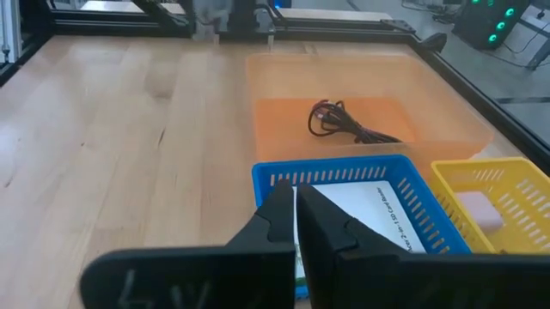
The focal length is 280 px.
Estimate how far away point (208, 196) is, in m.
0.28
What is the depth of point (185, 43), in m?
0.53
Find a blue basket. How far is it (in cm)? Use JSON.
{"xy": [392, 168], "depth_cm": 27.6}
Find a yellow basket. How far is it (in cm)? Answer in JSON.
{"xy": [509, 178], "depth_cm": 28.8}
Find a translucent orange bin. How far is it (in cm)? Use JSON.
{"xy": [404, 103], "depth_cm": 42.4}
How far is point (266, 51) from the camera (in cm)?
53.1
